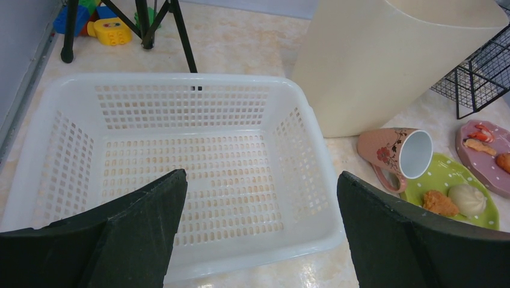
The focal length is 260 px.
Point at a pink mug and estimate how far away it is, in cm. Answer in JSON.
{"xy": [396, 148], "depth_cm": 40.5}
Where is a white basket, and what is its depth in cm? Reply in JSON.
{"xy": [124, 127], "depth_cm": 40.7}
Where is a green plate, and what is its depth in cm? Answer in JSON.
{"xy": [447, 174], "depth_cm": 51.9}
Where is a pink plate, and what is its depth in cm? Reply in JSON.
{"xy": [479, 161], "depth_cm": 55.6}
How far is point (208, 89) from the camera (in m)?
0.390
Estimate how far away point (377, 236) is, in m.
0.097
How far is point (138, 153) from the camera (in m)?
0.403
